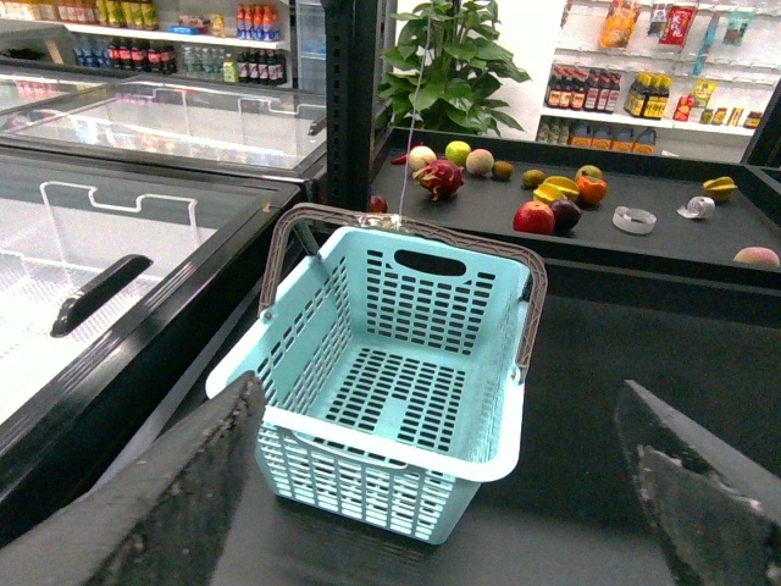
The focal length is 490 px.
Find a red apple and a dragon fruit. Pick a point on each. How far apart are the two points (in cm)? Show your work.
Red apple: at (535, 219), depth ≈ 114.3 cm
Dragon fruit: at (441, 176), depth ≈ 129.0 cm
Difference in the image plane ≈ 24.7 cm
Depth difference = 129.0 − 114.3 = 14.7 cm
Total distance = √(difference in the image plane² + depth difference²) = √(24.7² + 14.7²) = 28.7 cm
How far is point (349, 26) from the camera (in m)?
0.789
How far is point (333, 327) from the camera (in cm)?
70.5
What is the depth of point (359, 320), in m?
0.788
